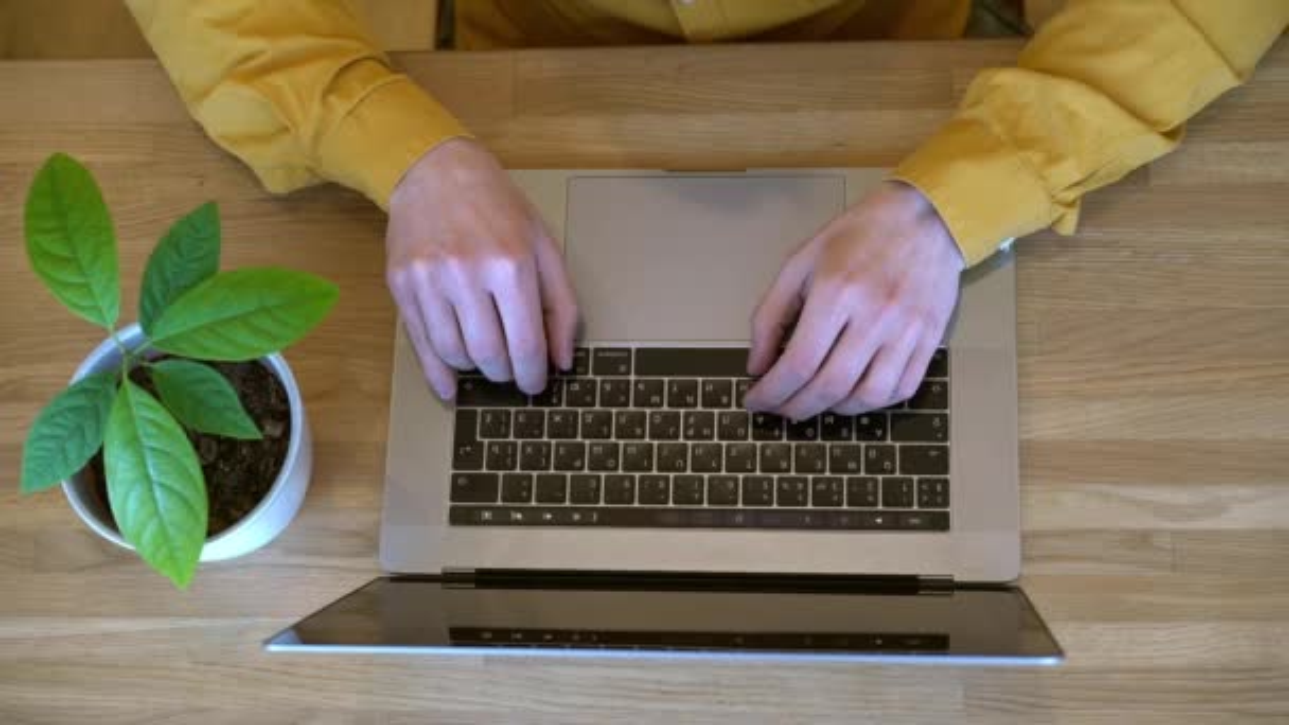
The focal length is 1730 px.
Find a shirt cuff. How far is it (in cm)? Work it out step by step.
Pixel: (978, 187)
Edges: (925, 143), (1031, 232)
Apparent size = √((1031 − 925)² + (232 − 143)²) = 138 px
Physical size ≈ 7.4 cm
Distance from the camera = focal length × physical size ÷ apparent size = 1730 × 7.4 ÷ 138 = 92.8 cm
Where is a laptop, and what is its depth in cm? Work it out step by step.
Pixel: (700, 469)
Edges: (389, 482), (1012, 450)
Apparent size = √((1012 − 389)² + (482 − 450)²) = 624 px
Physical size ≈ 33.2 cm
Distance from the camera = focal length × physical size ÷ apparent size = 1730 × 33.2 ÷ 624 = 92.0 cm
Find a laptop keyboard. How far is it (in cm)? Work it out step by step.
Pixel: (694, 450)
Edges: (456, 441), (948, 463)
Apparent size = √((948 − 456)² + (463 − 441)²) = 492 px
Physical size ≈ 26.3 cm
Distance from the camera = focal length × physical size ÷ apparent size = 1730 × 26.3 ÷ 492 = 92.5 cm
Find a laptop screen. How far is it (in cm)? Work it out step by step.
Pixel: (675, 624)
Edges: (274, 637), (1050, 637)
Apparent size = 1050 − 274 = 776 px
Physical size ≈ 38.1 cm
Distance from the camera = focal length × physical size ÷ apparent size = 1730 × 38.1 ÷ 776 = 84.9 cm
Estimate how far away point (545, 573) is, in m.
0.919
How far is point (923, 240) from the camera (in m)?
0.922
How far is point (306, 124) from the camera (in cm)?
95.1
